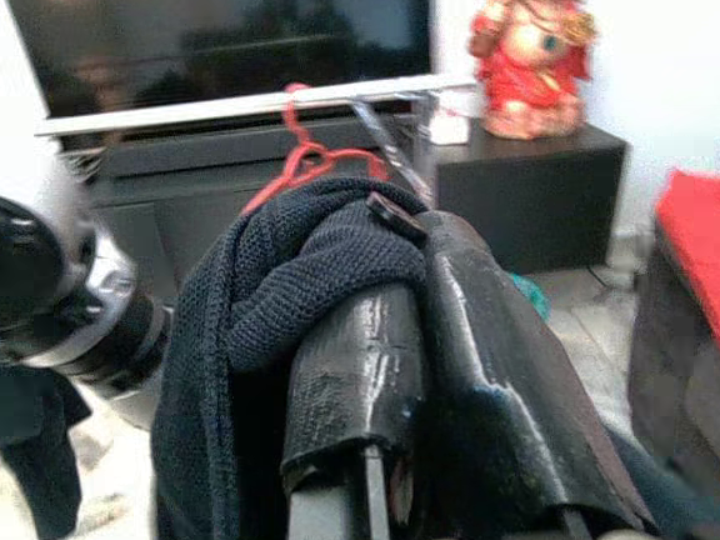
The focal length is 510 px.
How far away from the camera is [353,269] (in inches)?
2.60

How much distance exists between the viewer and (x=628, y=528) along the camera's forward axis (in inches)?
2.57

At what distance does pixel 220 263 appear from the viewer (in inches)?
2.90

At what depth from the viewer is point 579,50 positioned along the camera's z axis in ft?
3.911

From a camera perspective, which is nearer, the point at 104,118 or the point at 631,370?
the point at 104,118

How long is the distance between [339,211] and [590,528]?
0.056 m

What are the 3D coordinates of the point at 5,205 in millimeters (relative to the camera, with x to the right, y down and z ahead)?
(-123, -22, 175)

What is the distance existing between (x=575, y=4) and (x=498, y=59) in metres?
0.197

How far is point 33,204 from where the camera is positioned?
0.603ft

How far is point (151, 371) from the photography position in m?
0.262

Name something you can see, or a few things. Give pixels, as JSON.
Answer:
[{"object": "thin red wire hanger", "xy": [305, 158]}]

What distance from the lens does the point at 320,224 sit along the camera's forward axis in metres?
0.078

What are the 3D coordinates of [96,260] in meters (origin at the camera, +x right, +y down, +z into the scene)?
(-0.121, -0.004, 0.233)

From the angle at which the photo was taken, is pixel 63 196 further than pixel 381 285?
Yes

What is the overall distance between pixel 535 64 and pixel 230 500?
4.319 feet

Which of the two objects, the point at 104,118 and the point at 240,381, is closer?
the point at 240,381

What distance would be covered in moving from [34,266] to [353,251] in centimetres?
17.4

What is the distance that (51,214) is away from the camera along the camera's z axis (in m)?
0.192
